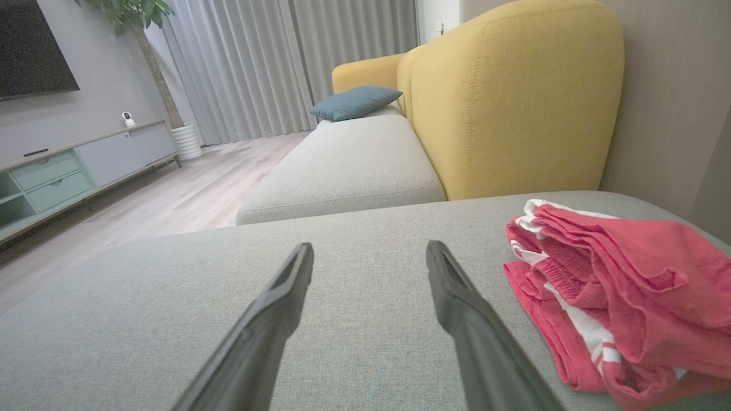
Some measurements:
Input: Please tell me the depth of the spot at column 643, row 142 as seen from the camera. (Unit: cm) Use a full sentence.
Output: The range from the camera to the spot at column 643, row 142 is 48.6 centimeters.
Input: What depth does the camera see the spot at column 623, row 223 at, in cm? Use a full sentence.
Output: Along the camera's viewing axis, the spot at column 623, row 223 is 23.8 centimeters out.
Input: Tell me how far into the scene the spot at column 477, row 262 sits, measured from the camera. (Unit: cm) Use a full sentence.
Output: The distance between the lens and the spot at column 477, row 262 is 33.0 centimeters.
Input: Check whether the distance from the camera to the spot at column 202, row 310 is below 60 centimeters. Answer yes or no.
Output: yes
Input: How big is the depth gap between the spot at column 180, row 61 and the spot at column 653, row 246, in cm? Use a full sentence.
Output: The distance from the camera to the spot at column 180, row 61 exceeds that to the spot at column 653, row 246 by 321.1 centimeters.
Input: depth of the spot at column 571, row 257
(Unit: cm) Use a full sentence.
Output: The spot at column 571, row 257 appears at a camera distance of 23.6 centimeters.
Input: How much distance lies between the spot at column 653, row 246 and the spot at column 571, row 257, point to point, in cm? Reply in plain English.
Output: Straight-line distance, the spot at column 653, row 246 to the spot at column 571, row 257: 5.3 centimeters.
